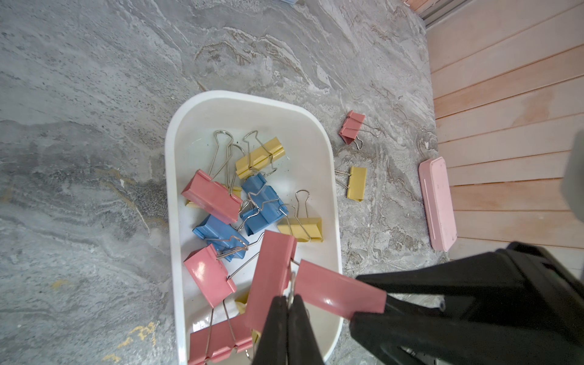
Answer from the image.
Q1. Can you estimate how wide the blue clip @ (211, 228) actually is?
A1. approx. 0.024 m

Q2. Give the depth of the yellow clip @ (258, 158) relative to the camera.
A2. approx. 0.205 m

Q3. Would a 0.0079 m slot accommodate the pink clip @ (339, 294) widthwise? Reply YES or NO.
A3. NO

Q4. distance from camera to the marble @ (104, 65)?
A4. approx. 0.172 m

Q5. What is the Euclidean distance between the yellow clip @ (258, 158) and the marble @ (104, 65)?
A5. approx. 0.147 m

